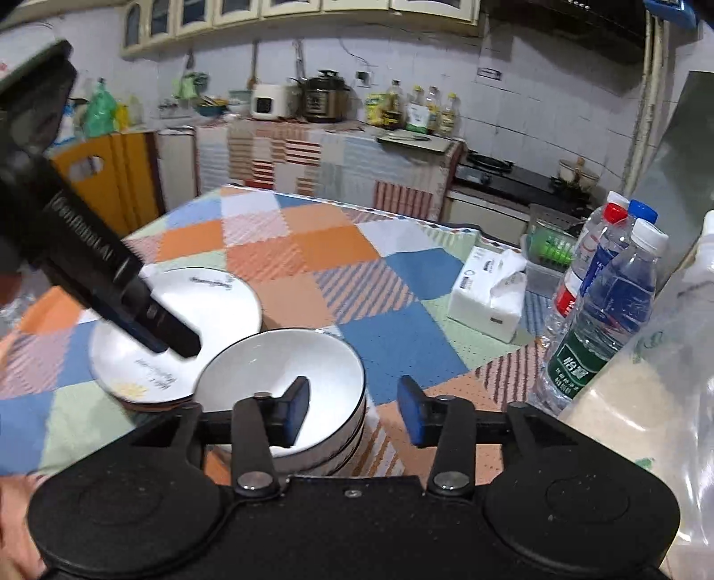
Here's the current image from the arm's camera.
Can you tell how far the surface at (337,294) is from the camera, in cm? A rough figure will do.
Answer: Looks like 47 centimetres.
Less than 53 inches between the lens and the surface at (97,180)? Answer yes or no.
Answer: yes
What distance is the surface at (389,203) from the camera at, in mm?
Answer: Depth: 1388 millimetres.
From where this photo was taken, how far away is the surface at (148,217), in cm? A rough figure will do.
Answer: About 73 centimetres.
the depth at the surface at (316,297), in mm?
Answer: Estimated at 457 millimetres.
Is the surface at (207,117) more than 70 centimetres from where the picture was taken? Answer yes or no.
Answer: yes
